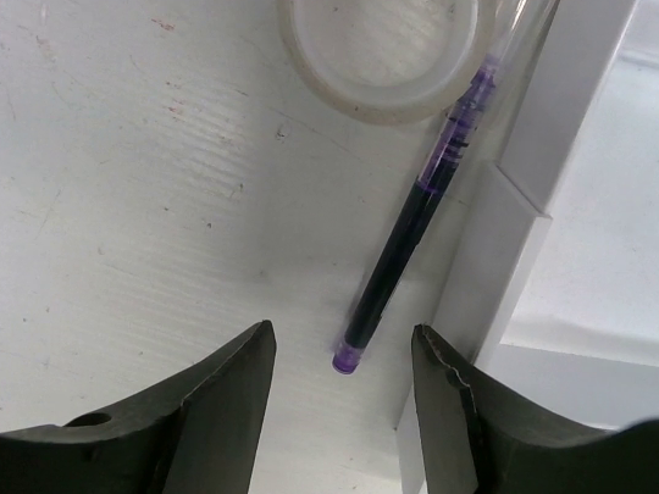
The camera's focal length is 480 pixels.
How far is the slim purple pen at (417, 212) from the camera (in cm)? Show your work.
True size: about 12.0 cm
Edge pixels: (337, 370), (496, 56)
Size in pixels = sqrt((496 - 337)^2 + (370 - 56)^2) = 352 px
Distance from the camera = focal length * true size / size in pixels = 480 * 12.0 / 352 = 16.4 cm
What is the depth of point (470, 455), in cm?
7.1
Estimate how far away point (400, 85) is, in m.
0.134
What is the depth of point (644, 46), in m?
0.127
